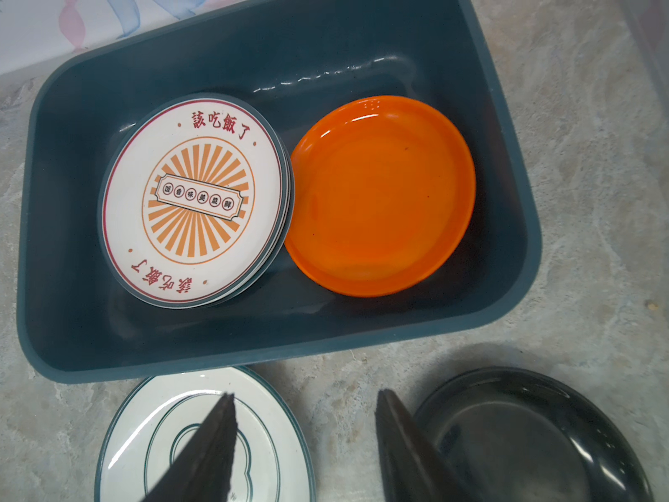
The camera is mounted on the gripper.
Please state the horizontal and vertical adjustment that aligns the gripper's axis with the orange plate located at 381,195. You'd move 6.1cm to the right and 2.3cm up.
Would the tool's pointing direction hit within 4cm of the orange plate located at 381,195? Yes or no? no
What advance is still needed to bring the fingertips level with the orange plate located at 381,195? Approx. 16.4cm.
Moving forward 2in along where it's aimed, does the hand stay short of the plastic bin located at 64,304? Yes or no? yes
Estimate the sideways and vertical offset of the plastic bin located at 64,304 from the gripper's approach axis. It's 20.1cm to the left and 5.3cm down.
